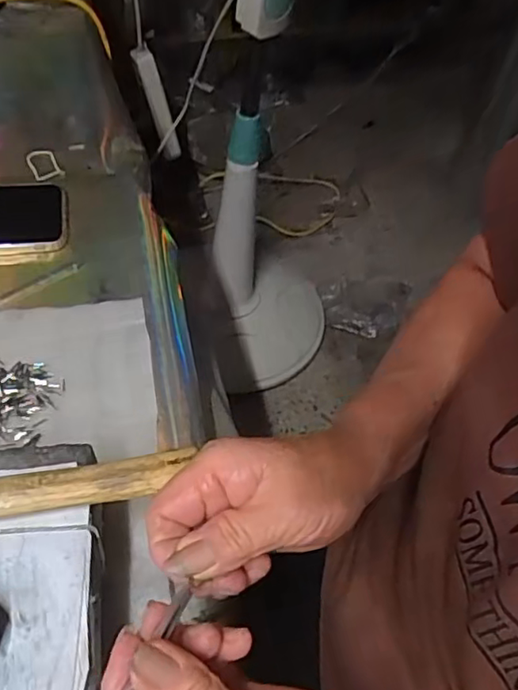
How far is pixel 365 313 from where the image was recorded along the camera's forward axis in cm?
117.5

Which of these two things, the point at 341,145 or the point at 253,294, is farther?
the point at 341,145

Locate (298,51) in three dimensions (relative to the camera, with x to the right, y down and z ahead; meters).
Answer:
(0.080, -0.652, 1.492)

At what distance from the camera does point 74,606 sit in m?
0.270

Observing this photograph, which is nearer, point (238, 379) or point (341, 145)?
point (238, 379)

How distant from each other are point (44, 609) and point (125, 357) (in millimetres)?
206

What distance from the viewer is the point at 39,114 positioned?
0.623m

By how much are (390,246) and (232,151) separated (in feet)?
1.593

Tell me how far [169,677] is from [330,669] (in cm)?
16.8

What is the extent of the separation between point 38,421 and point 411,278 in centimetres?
93.0

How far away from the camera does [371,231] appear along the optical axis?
128.8cm

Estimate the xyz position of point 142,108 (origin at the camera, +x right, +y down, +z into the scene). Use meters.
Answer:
(-0.199, -0.388, 1.066)

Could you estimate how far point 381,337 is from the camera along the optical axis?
44.99 inches

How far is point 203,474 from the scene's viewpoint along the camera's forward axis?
0.250m

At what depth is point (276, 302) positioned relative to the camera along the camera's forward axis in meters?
1.156

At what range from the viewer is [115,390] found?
0.421 metres

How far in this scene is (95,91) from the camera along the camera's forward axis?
0.677 meters

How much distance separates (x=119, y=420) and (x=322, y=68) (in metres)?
1.328

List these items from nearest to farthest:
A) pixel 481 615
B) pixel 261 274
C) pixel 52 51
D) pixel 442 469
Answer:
pixel 481 615, pixel 442 469, pixel 52 51, pixel 261 274

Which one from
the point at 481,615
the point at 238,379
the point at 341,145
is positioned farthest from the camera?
the point at 341,145

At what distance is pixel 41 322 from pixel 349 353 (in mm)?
753

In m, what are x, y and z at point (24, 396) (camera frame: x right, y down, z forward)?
(-0.165, 0.036, 0.409)
